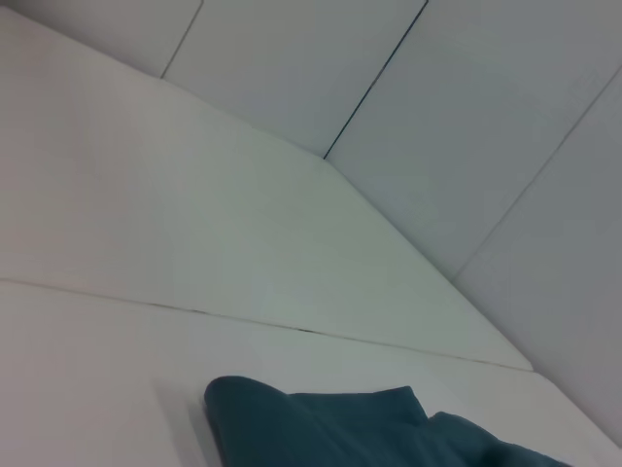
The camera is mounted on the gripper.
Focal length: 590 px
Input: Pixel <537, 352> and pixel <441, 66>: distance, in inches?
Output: about 20.4 in
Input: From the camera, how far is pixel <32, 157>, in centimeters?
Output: about 46.3 cm
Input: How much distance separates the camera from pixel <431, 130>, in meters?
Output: about 1.045 m
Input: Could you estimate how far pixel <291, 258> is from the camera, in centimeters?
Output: about 61.2 cm
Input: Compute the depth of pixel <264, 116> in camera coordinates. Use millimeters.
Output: about 1064 mm
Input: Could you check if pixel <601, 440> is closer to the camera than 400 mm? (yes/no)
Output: no
